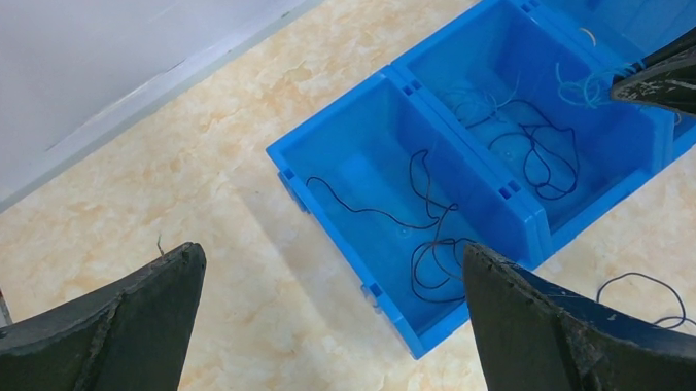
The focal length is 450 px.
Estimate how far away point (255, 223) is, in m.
0.528
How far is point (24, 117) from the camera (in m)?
0.535
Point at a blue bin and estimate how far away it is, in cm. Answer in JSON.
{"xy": [343, 158], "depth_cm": 52.8}
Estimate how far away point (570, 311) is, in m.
0.087
